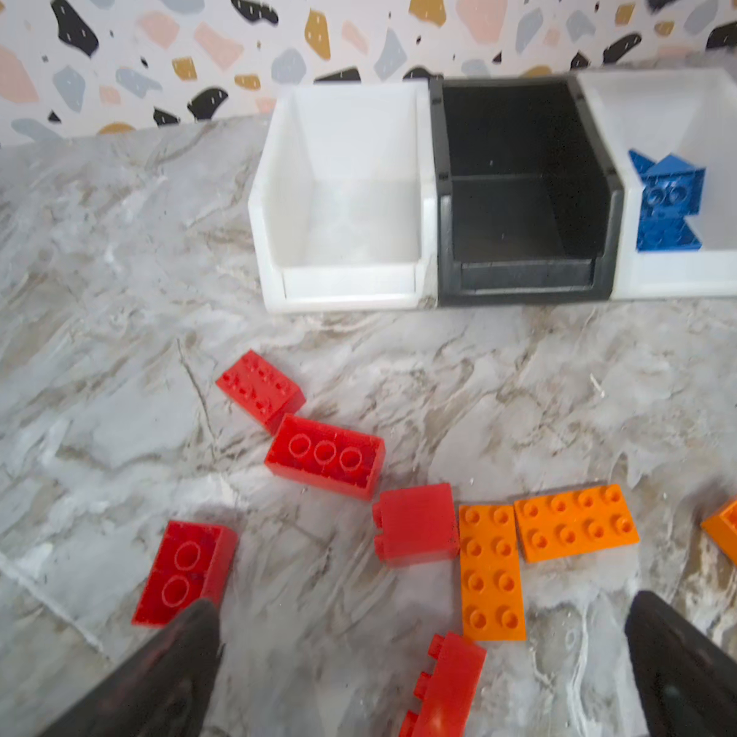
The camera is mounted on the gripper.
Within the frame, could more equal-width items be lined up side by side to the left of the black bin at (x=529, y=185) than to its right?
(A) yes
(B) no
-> (A) yes
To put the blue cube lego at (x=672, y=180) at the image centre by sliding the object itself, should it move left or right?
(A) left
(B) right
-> (A) left
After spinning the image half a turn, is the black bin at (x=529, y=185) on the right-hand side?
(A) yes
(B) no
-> (B) no
